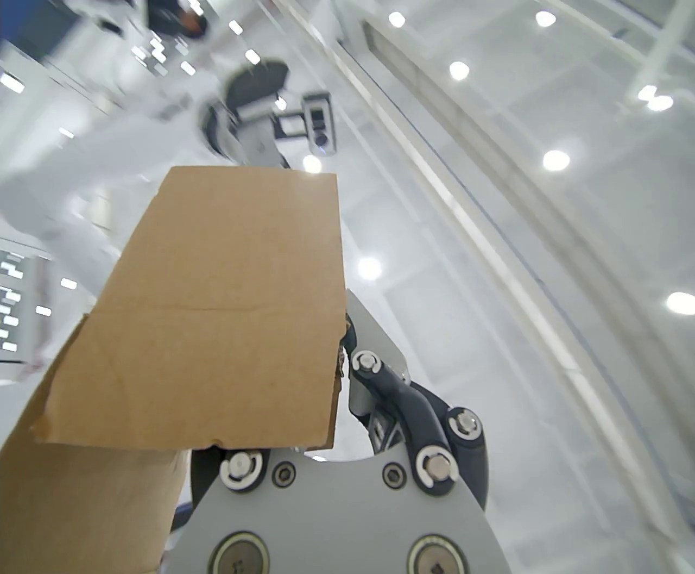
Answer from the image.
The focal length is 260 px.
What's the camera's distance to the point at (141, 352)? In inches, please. about 2.7 inches
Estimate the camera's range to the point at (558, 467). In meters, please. about 3.889 meters
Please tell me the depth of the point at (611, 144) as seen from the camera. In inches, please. about 156.2 inches
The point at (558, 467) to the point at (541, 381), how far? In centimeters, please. about 136.7 centimeters
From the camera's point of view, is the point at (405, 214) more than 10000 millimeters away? no
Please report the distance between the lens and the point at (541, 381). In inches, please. about 167.4 inches
